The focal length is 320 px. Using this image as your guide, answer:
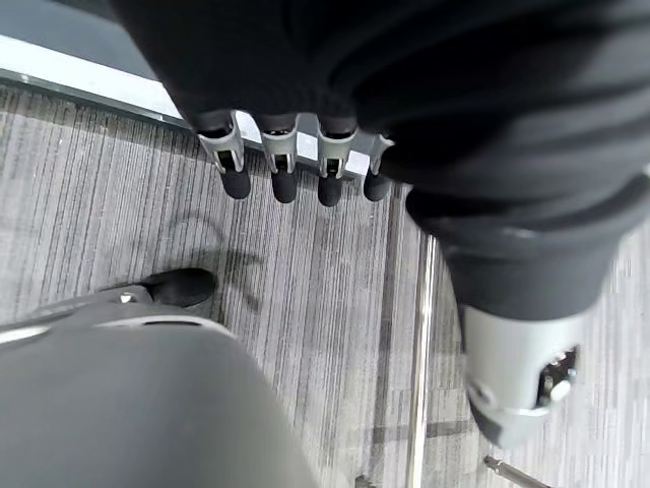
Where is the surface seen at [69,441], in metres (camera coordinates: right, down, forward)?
(-0.092, 0.063, 0.112)

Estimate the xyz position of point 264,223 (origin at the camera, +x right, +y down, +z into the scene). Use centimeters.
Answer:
(-12.6, -7.5, 59.9)

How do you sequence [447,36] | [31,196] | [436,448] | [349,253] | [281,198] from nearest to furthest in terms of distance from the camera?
1. [447,36]
2. [281,198]
3. [31,196]
4. [349,253]
5. [436,448]

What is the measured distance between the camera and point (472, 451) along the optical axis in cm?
79.4

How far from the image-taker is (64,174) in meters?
0.476

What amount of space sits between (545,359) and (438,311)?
2.486 feet

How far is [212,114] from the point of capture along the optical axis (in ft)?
0.368

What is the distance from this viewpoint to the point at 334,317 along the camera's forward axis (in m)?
0.652

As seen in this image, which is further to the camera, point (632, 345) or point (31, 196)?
point (632, 345)

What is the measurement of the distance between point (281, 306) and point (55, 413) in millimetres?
481

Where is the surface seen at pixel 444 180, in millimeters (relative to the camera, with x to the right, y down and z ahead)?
(19, -14, 53)

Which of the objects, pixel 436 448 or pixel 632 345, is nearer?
pixel 436 448

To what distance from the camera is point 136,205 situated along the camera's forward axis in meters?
0.512

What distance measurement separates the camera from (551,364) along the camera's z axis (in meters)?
0.058

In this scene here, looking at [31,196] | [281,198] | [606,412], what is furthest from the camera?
[606,412]

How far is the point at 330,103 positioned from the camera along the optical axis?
0.230ft

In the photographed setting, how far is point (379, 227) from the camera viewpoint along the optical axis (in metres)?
0.714

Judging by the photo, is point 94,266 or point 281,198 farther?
point 94,266

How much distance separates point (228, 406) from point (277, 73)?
148 millimetres

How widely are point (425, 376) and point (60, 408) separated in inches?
28.78

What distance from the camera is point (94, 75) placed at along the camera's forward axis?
14.91 inches

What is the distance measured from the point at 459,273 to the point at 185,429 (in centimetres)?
12.7

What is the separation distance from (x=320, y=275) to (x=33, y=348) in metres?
0.493
